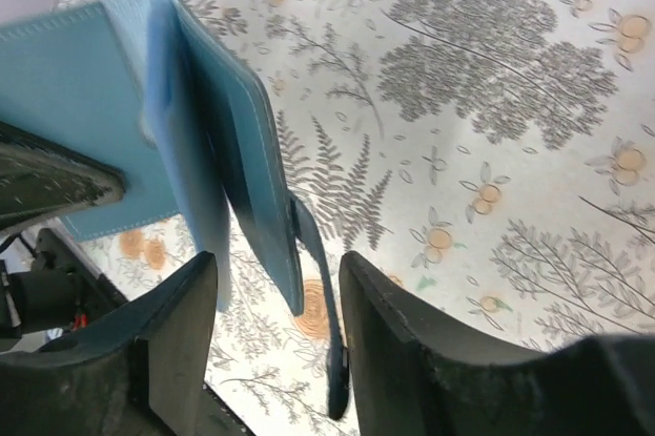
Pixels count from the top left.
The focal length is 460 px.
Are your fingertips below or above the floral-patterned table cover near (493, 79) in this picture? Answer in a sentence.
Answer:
In the picture, the fingertips are below the floral-patterned table cover near (493, 79).
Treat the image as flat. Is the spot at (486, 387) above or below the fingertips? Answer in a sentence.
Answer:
The spot at (486, 387) appears below the fingertips in the image.
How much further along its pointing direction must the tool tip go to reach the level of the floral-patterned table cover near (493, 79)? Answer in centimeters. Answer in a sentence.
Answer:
In the gripper's forward direction, the gap from the tips to the floral-patterned table cover near (493, 79) measures 12.3 cm.
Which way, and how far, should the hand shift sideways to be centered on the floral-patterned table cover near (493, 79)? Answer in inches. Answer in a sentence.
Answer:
The TCP must translate sideways to align with the floral-patterned table cover near (493, 79), by 4.5 in right.
